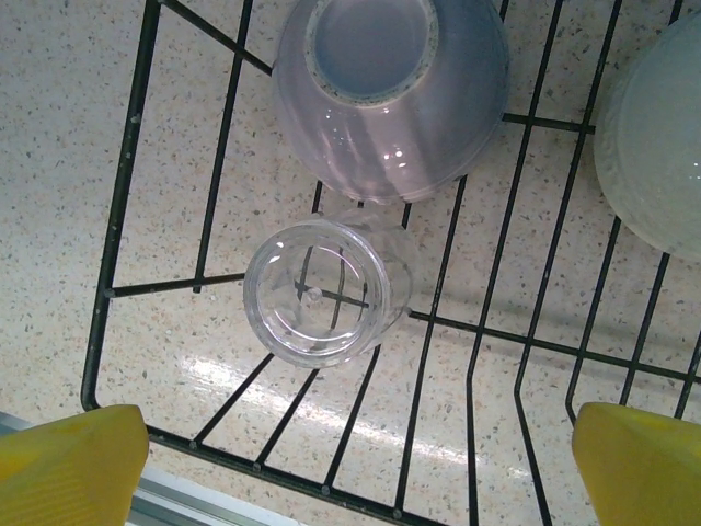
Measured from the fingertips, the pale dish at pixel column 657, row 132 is 16 cm away.
